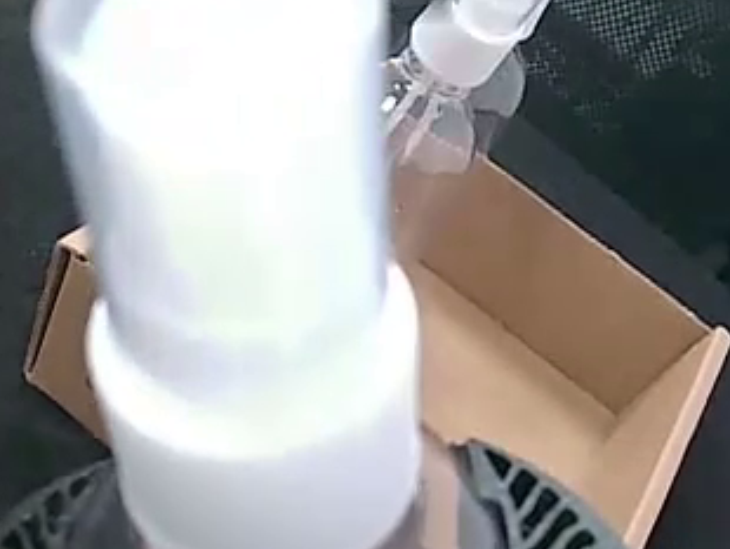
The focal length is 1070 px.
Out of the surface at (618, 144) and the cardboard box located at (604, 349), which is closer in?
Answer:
the cardboard box located at (604, 349)
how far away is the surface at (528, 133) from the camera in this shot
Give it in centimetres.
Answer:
about 48cm
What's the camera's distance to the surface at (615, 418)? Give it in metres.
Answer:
about 0.38m
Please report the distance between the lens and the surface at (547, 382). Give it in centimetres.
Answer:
about 38cm
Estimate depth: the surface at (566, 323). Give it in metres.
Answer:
about 0.38m
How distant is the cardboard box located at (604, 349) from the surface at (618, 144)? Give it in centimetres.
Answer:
about 35cm
